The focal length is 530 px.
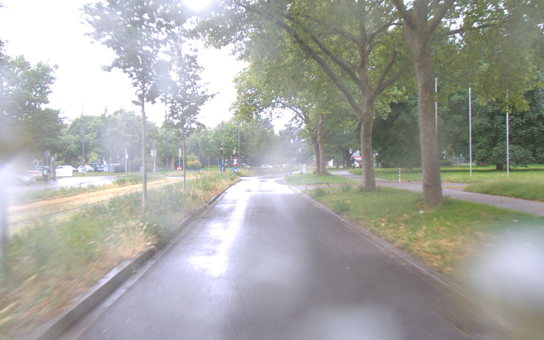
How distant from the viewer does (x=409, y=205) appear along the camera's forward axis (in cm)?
1537

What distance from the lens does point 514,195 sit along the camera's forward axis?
19.9 meters

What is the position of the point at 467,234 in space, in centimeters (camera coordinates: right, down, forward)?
(371, 116, 1004)

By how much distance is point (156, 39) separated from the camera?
13345 millimetres

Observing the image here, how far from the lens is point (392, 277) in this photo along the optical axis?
24.2 ft

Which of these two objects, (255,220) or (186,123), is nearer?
(255,220)

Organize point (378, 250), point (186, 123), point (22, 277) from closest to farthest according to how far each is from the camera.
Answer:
point (22, 277)
point (378, 250)
point (186, 123)

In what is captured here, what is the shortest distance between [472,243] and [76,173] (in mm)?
77096

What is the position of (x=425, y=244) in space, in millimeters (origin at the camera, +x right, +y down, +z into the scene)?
(2857, 1321, 9825)

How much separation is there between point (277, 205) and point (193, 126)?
173 inches

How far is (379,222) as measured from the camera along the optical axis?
1312 centimetres

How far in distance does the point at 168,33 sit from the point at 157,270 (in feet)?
23.3

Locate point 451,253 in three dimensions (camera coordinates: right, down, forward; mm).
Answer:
(2961, 1307, 8710)

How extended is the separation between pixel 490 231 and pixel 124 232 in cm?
694

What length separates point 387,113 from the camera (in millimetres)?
42887

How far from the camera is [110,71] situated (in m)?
12.7

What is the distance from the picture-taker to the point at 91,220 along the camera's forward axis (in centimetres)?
1198

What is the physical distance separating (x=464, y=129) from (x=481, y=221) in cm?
4016

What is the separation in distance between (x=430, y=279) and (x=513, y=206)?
1014 centimetres

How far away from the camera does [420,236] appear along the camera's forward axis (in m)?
10.8

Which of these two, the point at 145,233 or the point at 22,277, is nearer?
the point at 22,277

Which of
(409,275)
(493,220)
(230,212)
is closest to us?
(409,275)

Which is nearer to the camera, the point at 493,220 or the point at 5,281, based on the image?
the point at 5,281
